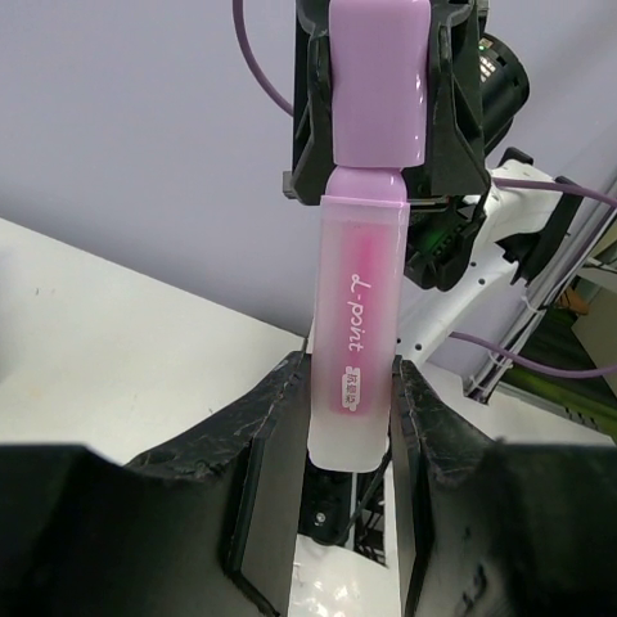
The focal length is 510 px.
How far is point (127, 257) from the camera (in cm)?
76.1
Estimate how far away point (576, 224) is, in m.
0.72
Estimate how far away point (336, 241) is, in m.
0.12
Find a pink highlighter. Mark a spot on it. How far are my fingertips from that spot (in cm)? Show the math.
Where the fingertips would meet: at (349, 369), depth ≈ 14.9 cm
Pink highlighter: at (377, 35), depth ≈ 11.4 cm
Forward = object depth - fingertip depth = 11.4 - 14.9 = -3.5 cm
Right of the fingertips ≈ 0.8 cm
Down from the fingertips ≈ -8.0 cm
Distance = sqrt(forward^2 + right^2 + down^2) = sqrt((-3.5)^2 + 0.8^2 + (-8.0)^2) = 8.8 cm
